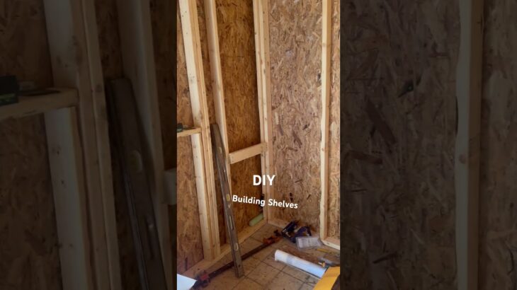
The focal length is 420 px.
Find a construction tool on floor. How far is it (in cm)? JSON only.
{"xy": [226, 197], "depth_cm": 325.5}
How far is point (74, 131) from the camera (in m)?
1.229
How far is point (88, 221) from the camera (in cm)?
126.8
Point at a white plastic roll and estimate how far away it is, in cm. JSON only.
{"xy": [299, 263], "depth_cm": 306.5}
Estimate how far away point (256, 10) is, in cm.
340.0
